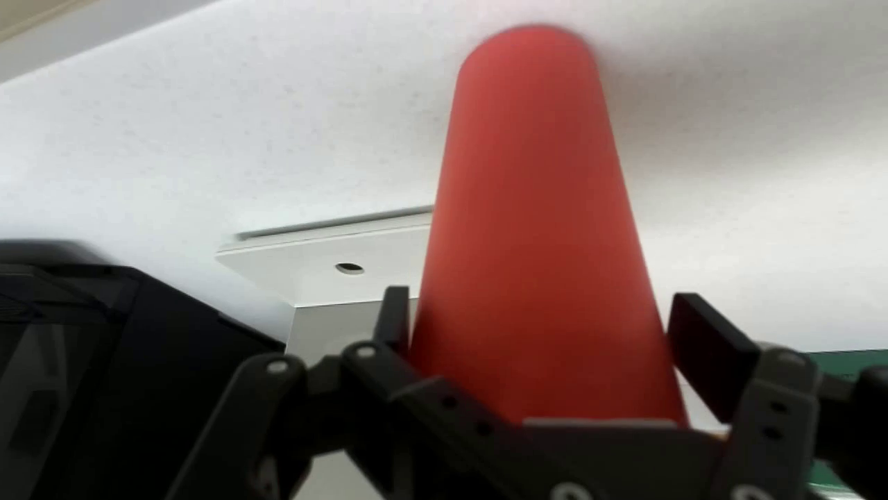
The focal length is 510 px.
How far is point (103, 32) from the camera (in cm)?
23.1
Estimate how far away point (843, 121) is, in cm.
23.0
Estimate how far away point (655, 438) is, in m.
0.093
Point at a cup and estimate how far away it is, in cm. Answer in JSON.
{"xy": [538, 208], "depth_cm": 14.8}
